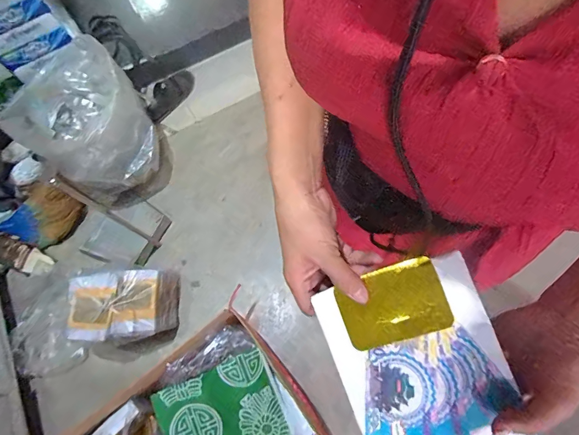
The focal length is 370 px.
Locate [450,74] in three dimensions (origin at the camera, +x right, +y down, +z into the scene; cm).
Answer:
(7.4, -6.5, 16.8)

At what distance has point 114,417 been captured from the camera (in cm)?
91.6

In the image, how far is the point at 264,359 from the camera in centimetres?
101.8

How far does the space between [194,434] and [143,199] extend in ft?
2.700

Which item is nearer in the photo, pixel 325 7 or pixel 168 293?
pixel 325 7

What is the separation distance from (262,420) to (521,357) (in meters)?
0.840

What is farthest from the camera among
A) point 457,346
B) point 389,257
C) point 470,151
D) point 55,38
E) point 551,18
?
point 55,38

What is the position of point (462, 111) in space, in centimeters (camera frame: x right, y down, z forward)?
(8.3, -5.1, 17.6)

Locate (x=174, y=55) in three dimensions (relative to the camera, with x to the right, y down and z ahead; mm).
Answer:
(-493, -692, 1578)

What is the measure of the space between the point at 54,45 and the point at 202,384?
4.072 ft

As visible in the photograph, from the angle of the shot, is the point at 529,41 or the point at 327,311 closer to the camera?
the point at 529,41

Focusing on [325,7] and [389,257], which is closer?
[325,7]

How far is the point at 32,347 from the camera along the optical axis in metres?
1.191

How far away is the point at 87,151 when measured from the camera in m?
1.164

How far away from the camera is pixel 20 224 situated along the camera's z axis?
4.363ft

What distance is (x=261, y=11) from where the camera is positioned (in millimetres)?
334

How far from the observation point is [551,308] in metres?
0.324

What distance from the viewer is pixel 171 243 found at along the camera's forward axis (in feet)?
4.356

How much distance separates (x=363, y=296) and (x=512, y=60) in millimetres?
228

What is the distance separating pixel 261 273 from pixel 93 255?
0.596 meters

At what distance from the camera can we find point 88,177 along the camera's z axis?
120.9 centimetres

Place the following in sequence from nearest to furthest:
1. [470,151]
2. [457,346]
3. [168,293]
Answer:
1. [470,151]
2. [457,346]
3. [168,293]

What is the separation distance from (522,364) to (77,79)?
1.404m
